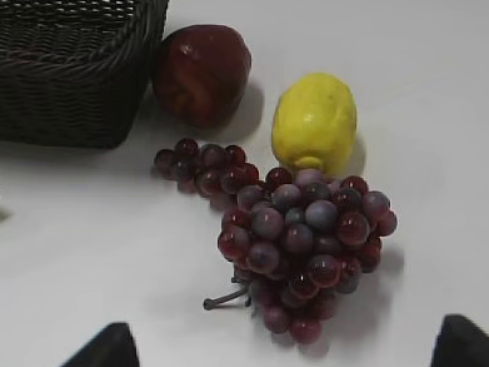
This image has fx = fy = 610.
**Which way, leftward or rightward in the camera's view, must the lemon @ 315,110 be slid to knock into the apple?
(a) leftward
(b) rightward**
(a)

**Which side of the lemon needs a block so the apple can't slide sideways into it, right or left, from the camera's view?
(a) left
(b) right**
(a)

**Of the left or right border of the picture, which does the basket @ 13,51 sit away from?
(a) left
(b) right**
(b)

